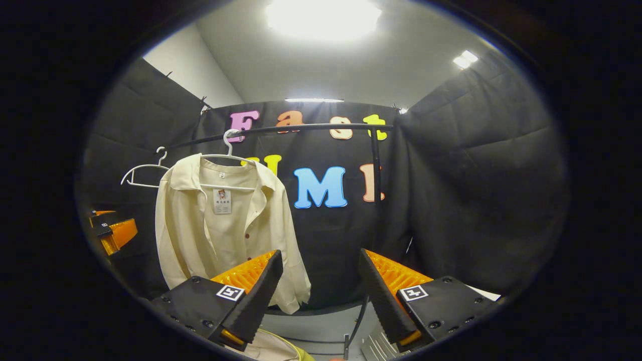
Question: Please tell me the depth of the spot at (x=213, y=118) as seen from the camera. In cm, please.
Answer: 108.5cm

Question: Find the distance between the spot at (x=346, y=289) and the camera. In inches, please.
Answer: 39.1in

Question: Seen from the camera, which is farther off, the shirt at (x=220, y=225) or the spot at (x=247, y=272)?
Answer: the shirt at (x=220, y=225)

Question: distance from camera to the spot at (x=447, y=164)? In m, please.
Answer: 0.660m

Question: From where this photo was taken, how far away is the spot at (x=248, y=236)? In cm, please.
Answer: 40.9cm

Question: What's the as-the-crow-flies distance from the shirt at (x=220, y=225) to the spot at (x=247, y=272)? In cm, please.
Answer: 37.9cm

